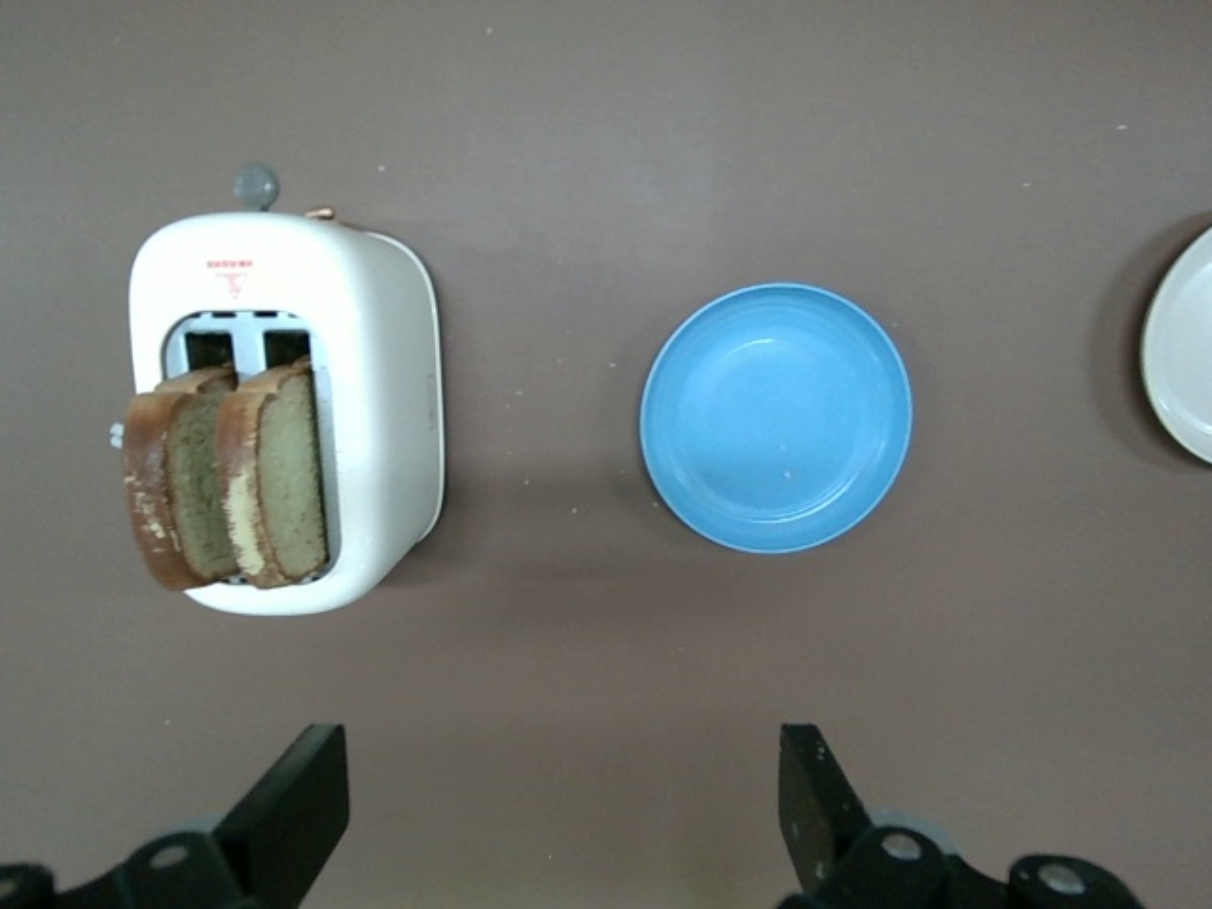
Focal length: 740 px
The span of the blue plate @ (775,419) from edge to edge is 20.0 cm.
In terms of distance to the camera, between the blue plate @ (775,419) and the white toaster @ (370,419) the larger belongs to the blue plate.
